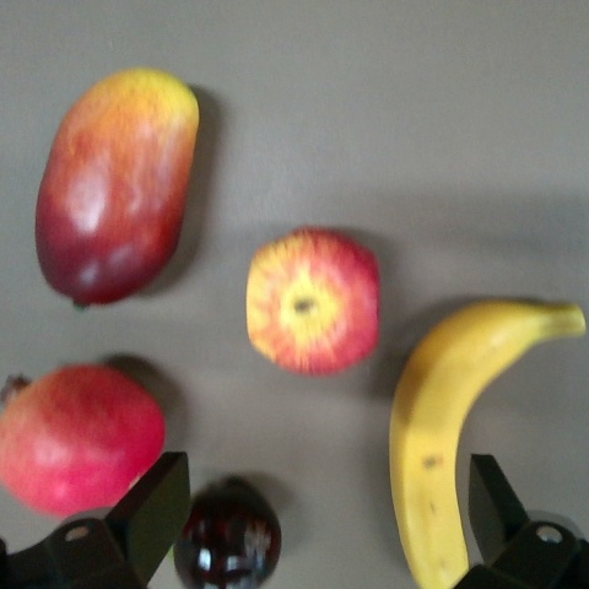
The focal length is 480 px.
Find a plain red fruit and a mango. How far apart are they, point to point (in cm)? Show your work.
Plain red fruit: pixel (75, 436), depth ≈ 22.6 cm
Mango: pixel (117, 184), depth ≈ 21.1 cm
Offset in the image plane ≈ 12.0 cm
Depth offset = 22.6 - 21.1 = 1.5 cm
Total distance = √(offset in the image plane² + depth offset²) = √(12.0² + 1.5²) = 12.1 cm
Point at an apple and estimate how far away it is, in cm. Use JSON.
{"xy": [312, 301], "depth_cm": 20.8}
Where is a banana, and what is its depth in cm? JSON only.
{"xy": [452, 430], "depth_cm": 24.8}
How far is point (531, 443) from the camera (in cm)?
28.4
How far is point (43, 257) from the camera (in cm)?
22.2
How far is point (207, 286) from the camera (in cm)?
27.3
